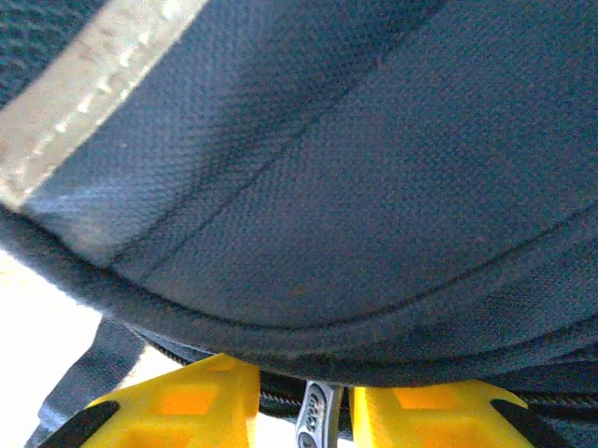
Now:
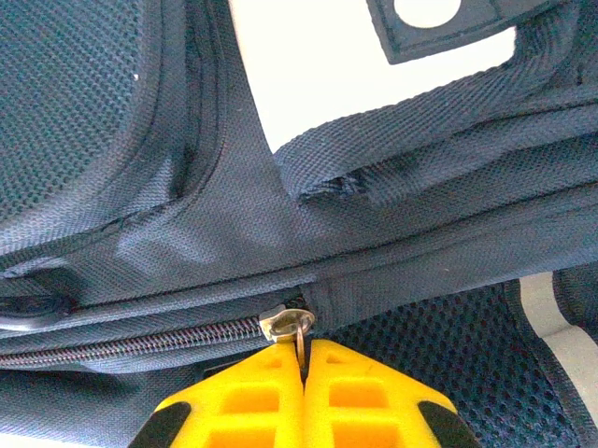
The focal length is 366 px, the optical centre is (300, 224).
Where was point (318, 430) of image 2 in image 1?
on the gripper
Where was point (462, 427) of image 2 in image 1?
on the gripper
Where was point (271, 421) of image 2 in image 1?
on the gripper
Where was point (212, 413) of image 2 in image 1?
on the gripper
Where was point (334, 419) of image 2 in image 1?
on the gripper
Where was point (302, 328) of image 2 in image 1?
moved
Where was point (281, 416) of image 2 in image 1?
on the gripper
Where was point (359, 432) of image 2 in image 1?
on the gripper
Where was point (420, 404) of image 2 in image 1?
on the gripper
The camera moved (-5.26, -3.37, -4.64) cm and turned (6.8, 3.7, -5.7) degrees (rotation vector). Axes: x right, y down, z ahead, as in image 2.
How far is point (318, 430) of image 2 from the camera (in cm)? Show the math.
In image 1: it moves with the camera, so can't triangulate
Depth by eye ≈ 5.6 cm
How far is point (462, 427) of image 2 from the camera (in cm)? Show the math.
In image 1: it moves with the camera, so can't triangulate
Depth by eye ≈ 5.6 cm
